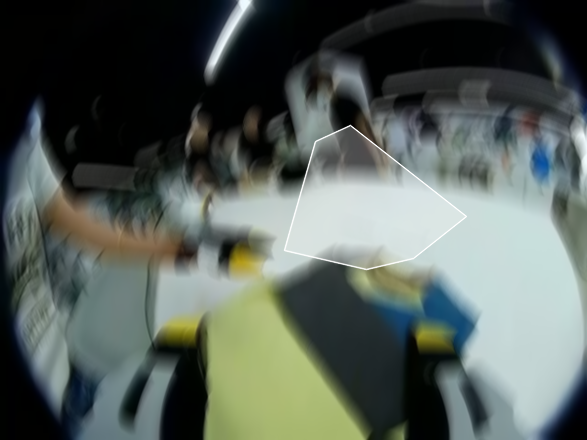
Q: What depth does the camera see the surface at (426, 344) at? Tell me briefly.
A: Estimated at 7.0 cm.
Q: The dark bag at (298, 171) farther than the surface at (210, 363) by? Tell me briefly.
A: Something like 104.4 cm.
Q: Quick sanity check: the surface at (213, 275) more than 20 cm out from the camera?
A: Yes
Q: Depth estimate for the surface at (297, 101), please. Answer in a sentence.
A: The camera is 315.1 cm from the surface at (297, 101).
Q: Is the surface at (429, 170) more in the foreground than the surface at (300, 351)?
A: No
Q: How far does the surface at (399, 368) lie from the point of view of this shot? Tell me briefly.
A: 16.3 cm from the camera.
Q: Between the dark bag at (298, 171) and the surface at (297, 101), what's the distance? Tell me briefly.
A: 287.6 cm or so.
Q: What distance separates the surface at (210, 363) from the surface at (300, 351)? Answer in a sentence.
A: It's about 14.3 cm.
